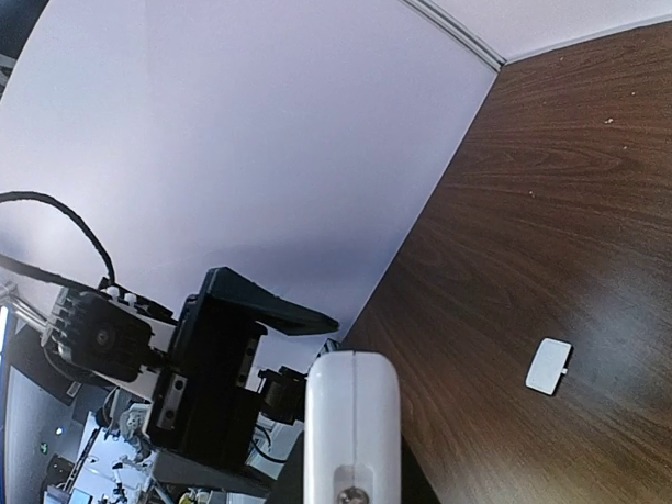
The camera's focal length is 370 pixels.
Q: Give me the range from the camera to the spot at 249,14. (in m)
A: Approximately 0.612 m
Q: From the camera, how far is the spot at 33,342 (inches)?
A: Approximately 27.4 in
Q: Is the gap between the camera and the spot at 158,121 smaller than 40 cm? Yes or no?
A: No
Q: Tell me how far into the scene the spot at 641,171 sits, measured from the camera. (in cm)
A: Approximately 27.7 cm
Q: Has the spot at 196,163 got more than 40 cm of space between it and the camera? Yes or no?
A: Yes
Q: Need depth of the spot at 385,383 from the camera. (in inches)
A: Approximately 2.7 in
